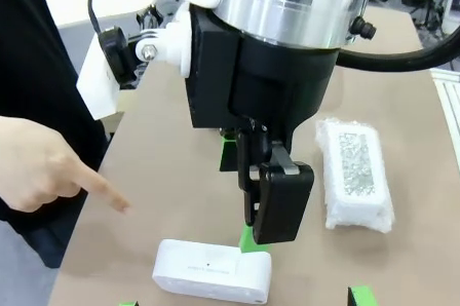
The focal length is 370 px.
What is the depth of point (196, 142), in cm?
61.1
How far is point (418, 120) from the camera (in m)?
0.61
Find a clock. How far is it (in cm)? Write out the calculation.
Pixel: (214, 271)
Endpoints: (155, 263), (270, 279)
Size in pixels = sqrt((270 - 155)^2 + (279 - 263)^2) = 116 px
Physical size ≈ 13.3 cm
Depth = focal length * physical size / size in pixels = 370 * 13.3 / 116 = 42.4 cm
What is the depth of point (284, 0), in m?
0.16
